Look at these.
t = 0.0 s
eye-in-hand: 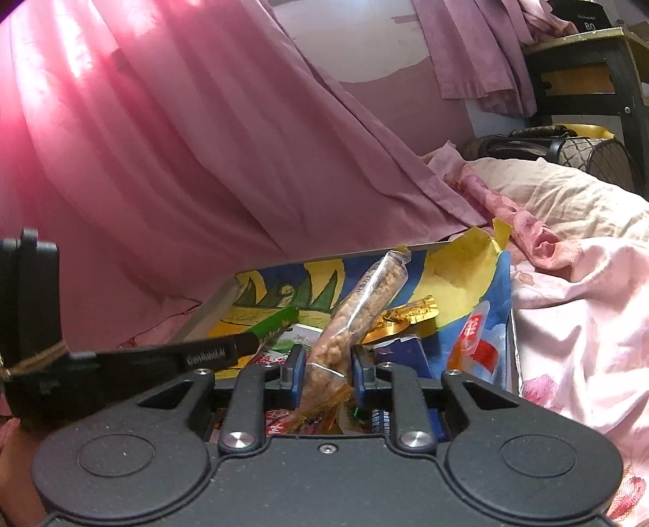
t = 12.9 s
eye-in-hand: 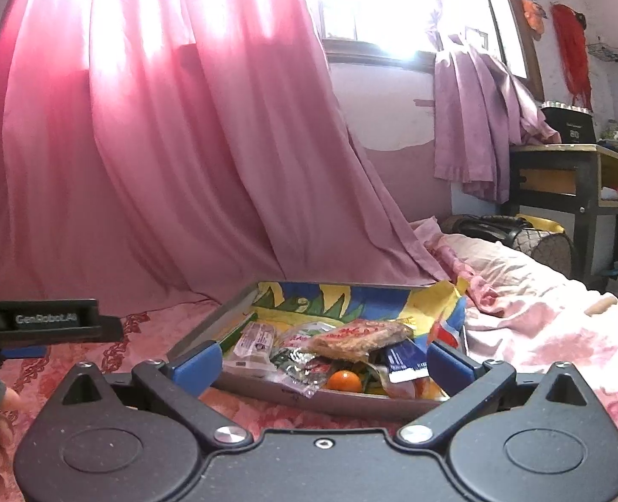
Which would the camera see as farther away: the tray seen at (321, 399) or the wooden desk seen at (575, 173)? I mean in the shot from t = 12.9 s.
the wooden desk
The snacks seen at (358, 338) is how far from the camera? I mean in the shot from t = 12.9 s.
312 millimetres
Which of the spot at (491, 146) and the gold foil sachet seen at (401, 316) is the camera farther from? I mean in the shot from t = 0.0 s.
the spot at (491, 146)
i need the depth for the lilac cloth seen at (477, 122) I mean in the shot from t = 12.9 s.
735 millimetres
